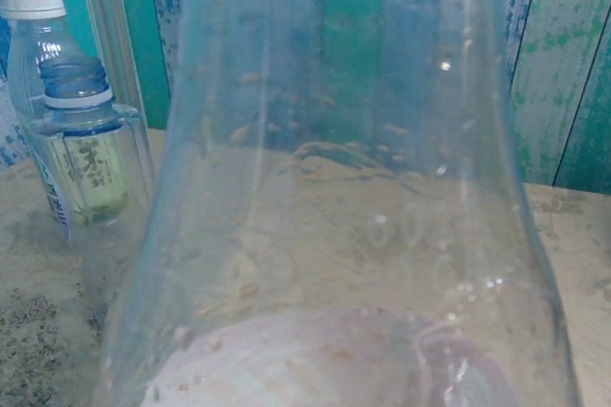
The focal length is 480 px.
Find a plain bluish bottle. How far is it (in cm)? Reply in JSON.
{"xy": [90, 139], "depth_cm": 22.9}
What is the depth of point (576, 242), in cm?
45.7
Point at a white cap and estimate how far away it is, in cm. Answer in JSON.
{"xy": [20, 1], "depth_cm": 31.2}
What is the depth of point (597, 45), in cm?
52.1
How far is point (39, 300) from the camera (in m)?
0.365
